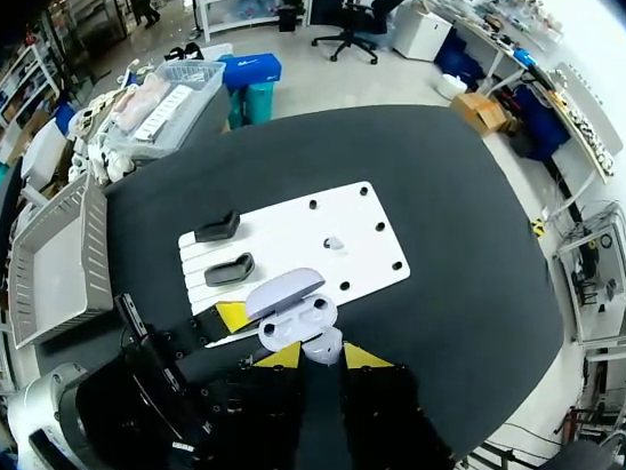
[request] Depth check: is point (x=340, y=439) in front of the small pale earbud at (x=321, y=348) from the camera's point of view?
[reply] No.
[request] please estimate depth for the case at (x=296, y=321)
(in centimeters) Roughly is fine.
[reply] 12 centimeters.
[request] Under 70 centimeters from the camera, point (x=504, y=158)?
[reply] No.
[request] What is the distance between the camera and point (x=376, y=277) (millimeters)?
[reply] 313 millimeters.
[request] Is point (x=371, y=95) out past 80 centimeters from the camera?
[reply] Yes.
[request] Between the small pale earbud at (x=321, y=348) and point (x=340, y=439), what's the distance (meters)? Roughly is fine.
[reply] 0.26 meters.
